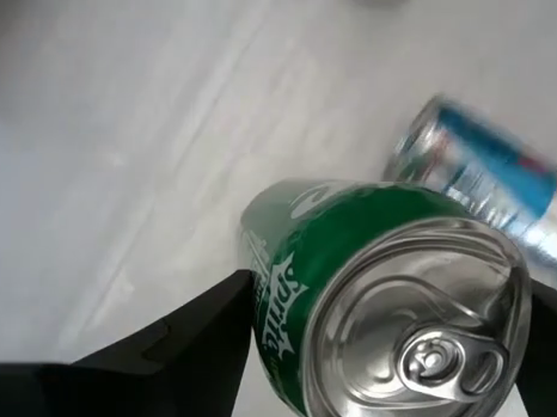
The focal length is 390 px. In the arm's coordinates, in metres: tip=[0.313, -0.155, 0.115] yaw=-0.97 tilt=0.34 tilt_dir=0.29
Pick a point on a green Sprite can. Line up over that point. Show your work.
Green Sprite can: at (386, 323)
Going straight down, the gripper lands at: (365, 286)
Error right in the image ≈ -0.003 m
Error up in the image ≈ -0.001 m
Image right, in the arm's axes = (cos(yaw), sin(yaw)) = (cos(-0.97), sin(-0.97)) = (0.565, -0.825)
Image up, in the arm's axes = (-sin(yaw), cos(yaw)) = (0.825, 0.565)
Move = error right · image right + error up · image up = -0.003 · (0.565, -0.825) + (-0.001) · (0.825, 0.565) = (-0.003, 0.002) m
Target = tip + move = (0.313, -0.155) + (-0.003, 0.002) = (0.310, -0.153) m
Length of the move = √((-0.003)² + 0.002²) = 0.004 m
Lined up before the move (within 0.02 m)? 0.004 < 0.02, so yes
